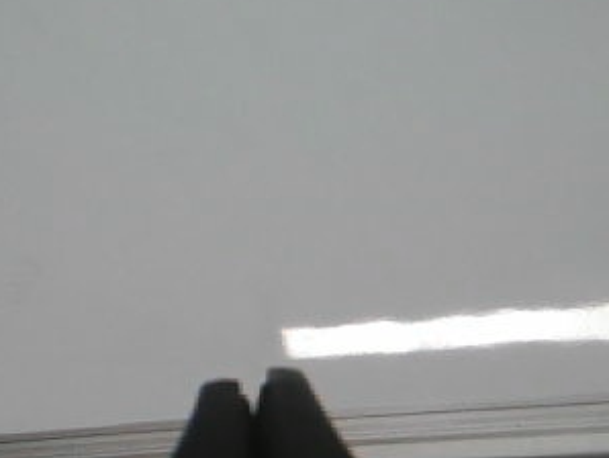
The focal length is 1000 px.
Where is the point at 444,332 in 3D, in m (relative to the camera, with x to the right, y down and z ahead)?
(0.044, 0.032, 0.318)

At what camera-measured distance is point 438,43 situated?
0.329 m

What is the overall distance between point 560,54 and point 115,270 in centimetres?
16.1

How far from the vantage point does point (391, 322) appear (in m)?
0.320

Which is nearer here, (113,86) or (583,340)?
(583,340)

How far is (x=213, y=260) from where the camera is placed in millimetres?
326

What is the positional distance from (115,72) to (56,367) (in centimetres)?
10.0

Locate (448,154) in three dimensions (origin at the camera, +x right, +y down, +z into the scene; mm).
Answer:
(46, -24, 325)

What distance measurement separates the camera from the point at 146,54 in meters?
0.338

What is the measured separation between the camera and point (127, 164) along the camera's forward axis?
33.3cm

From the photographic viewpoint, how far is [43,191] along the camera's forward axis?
334 mm

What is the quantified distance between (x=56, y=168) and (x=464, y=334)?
145 millimetres

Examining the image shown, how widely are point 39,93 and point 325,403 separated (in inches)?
5.61

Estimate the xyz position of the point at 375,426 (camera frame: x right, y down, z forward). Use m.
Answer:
(0.022, 0.061, 0.315)

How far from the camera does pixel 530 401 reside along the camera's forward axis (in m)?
0.313

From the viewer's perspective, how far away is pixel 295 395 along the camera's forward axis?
0.353 ft

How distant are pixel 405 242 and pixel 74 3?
0.141 m

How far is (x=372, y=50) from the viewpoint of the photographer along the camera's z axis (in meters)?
0.331

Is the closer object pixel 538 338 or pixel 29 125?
pixel 538 338

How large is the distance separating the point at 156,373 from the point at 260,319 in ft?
0.124
